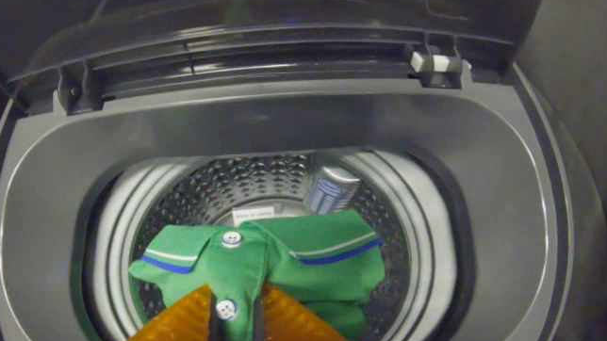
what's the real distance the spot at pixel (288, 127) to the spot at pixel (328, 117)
About 2.3cm
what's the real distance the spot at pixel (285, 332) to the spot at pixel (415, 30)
About 18.7cm
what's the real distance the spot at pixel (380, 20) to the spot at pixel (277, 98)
About 8.0cm
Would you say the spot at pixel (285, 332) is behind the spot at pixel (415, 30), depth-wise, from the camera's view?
No
